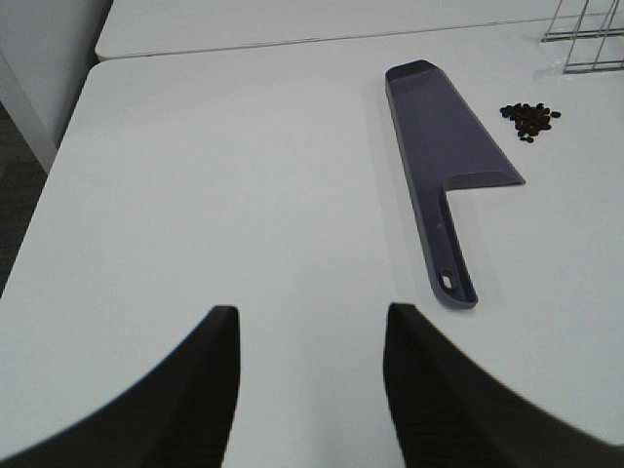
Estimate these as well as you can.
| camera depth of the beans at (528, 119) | 559 mm |
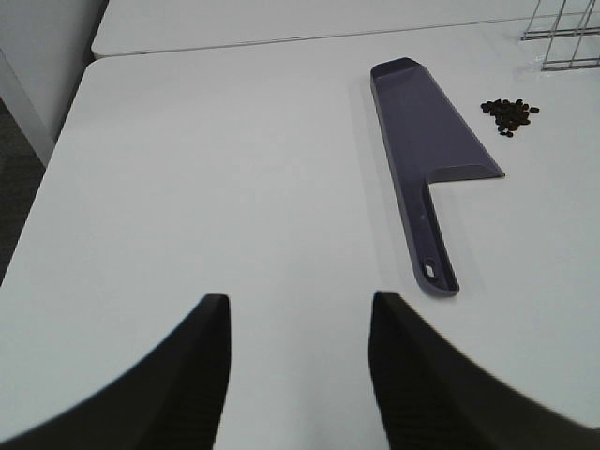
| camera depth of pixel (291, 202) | 487 mm |
